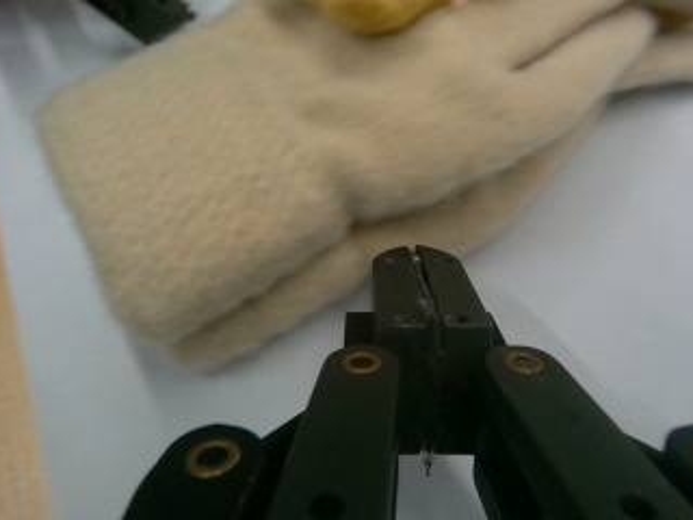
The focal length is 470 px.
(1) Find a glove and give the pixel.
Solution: (325, 152)
